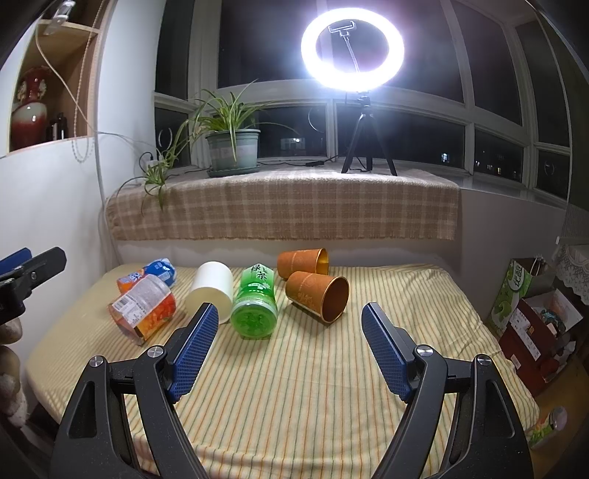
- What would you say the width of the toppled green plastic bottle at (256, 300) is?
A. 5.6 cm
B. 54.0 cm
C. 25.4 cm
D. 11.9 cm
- A. 5.6 cm
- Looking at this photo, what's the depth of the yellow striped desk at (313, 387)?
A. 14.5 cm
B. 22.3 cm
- B. 22.3 cm
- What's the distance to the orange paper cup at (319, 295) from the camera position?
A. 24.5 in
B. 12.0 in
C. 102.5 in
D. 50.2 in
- B. 12.0 in
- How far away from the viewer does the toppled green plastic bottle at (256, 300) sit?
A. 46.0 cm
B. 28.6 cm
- B. 28.6 cm
